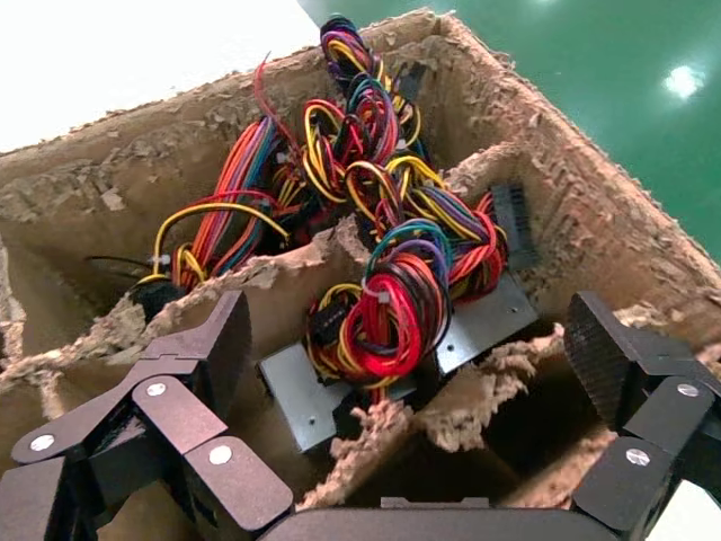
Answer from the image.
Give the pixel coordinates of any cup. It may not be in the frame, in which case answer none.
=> none
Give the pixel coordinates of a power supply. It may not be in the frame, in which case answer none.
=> (295,396)
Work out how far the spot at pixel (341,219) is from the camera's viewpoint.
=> The spot at pixel (341,219) is at a depth of 272 millimetres.
